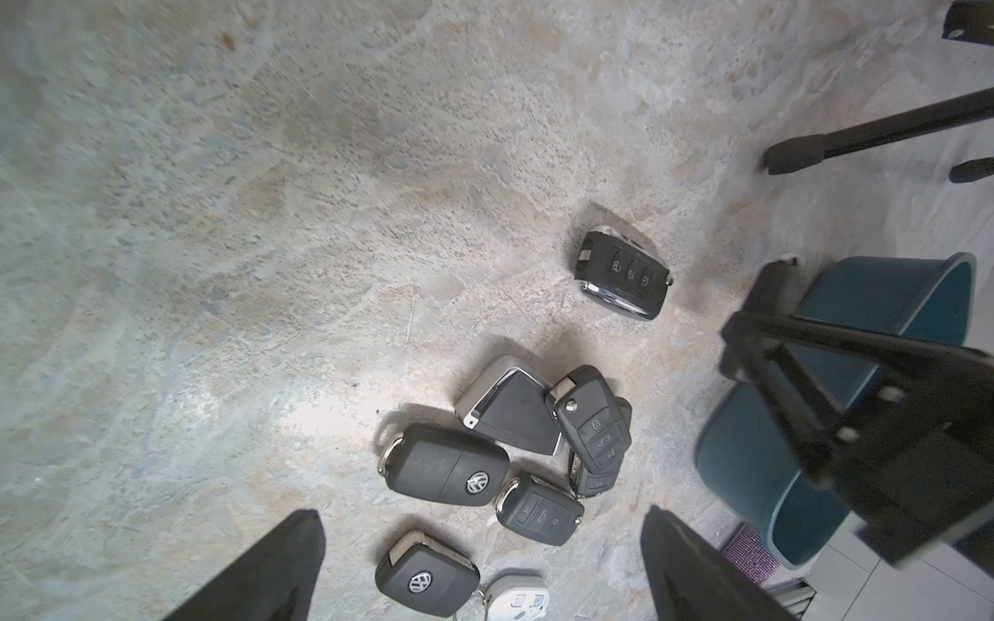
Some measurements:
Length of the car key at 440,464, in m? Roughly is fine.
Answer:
0.06 m
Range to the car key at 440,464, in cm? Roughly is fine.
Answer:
17 cm
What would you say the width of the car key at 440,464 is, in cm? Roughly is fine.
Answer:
3 cm
